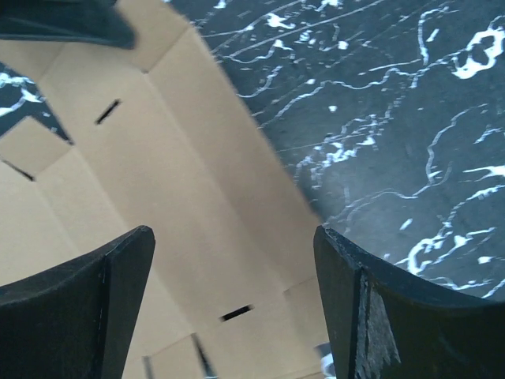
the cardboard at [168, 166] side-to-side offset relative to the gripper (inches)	2 to the left
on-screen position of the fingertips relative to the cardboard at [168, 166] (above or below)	below
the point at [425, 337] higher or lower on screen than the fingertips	lower
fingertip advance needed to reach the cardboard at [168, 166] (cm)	9
